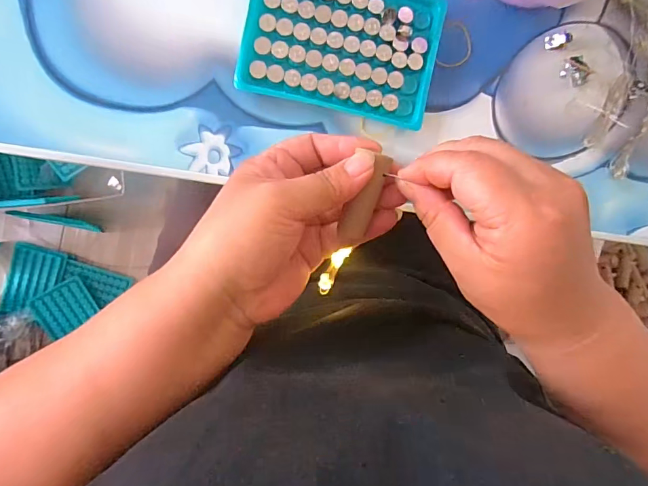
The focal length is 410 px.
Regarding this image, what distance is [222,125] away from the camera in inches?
10.67

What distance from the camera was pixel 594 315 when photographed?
20.1 centimetres

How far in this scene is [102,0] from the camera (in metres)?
0.25

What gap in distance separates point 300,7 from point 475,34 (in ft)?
0.42

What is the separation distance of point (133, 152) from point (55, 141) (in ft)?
0.15

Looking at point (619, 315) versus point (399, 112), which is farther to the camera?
point (399, 112)

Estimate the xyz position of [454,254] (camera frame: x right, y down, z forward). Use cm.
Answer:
(6.6, 0.5, 20.9)

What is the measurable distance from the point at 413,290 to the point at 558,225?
0.393ft

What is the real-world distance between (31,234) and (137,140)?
630mm

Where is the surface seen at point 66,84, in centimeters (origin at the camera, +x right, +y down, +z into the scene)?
(-16.5, -10.2, 25.5)

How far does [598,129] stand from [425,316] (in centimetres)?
20.0

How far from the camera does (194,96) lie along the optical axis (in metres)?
0.27

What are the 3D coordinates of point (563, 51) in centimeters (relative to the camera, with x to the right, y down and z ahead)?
(18.2, -14.6, 30.3)

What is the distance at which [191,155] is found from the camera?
27.1cm

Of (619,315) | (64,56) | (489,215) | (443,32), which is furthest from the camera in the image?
(443,32)

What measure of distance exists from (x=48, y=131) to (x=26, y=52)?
5.0 cm

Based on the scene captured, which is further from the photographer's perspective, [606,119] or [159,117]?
[606,119]

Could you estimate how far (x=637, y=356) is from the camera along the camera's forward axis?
0.727 feet

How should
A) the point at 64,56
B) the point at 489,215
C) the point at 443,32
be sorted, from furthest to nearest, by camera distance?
the point at 443,32
the point at 64,56
the point at 489,215

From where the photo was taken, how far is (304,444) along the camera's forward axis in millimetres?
270

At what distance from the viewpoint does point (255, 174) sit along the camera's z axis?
0.22 meters

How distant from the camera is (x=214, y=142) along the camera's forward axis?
0.890 ft
